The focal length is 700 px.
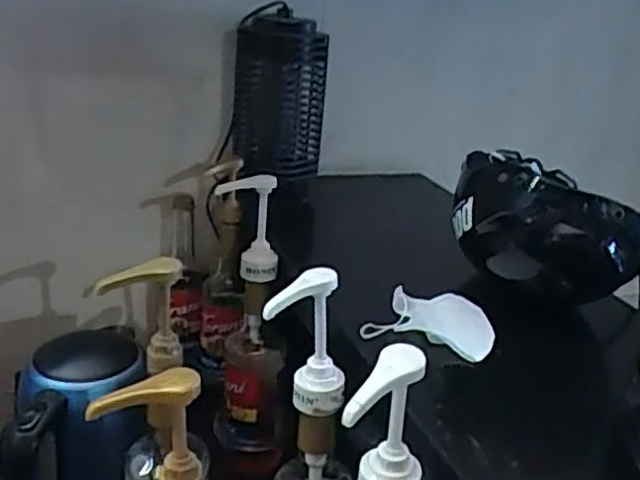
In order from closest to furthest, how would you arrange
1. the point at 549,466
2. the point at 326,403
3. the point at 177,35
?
the point at 326,403 → the point at 549,466 → the point at 177,35

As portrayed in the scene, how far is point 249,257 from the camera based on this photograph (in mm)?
822

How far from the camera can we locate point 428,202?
3.883 ft

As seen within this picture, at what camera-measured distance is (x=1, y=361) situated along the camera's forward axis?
3.479 ft

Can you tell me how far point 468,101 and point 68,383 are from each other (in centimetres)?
93.6

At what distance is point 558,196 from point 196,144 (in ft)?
2.167

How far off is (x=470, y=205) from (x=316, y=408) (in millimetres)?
265

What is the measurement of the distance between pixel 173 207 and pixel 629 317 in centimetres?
65.5

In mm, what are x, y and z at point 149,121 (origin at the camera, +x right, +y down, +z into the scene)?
(-270, -189, 1125)

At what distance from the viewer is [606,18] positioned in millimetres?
1355

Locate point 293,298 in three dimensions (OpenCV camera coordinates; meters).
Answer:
(-0.021, 0.047, 0.560)

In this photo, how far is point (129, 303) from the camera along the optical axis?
1.084 metres

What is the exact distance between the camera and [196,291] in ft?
3.400

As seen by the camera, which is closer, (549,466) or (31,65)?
(549,466)

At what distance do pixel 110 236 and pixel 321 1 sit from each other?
0.483 m

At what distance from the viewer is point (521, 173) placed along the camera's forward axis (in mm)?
652

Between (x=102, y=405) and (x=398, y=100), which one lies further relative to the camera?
(x=398, y=100)

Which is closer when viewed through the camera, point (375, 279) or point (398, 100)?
point (375, 279)

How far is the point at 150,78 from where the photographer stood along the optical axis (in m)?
1.006

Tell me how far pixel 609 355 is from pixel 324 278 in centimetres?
45.3

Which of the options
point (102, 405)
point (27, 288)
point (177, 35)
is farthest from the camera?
point (27, 288)

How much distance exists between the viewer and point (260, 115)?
1060 millimetres

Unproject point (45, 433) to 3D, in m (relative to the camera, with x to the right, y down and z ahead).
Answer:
(-0.272, 0.193, 0.700)
